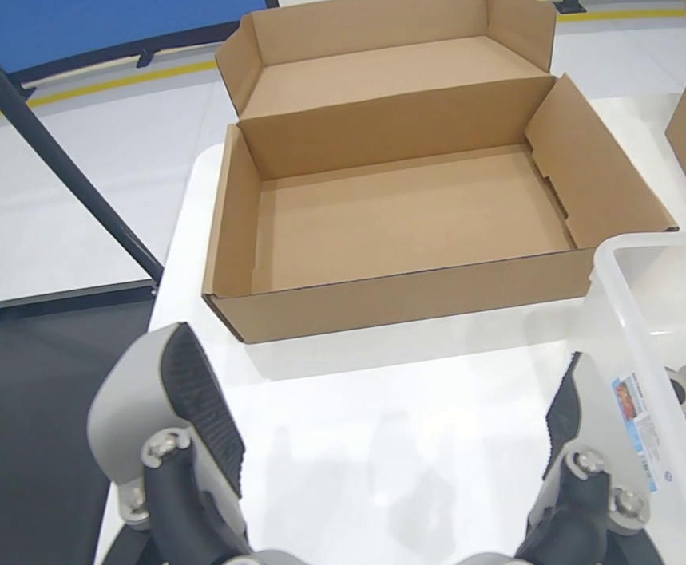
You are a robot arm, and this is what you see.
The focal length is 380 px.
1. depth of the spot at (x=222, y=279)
about 10.9 inches
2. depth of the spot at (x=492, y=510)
about 8.5 inches
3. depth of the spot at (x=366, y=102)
about 14.8 inches
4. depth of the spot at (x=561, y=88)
about 14.0 inches
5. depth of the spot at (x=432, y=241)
about 13.8 inches
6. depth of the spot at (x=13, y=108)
about 15.7 inches
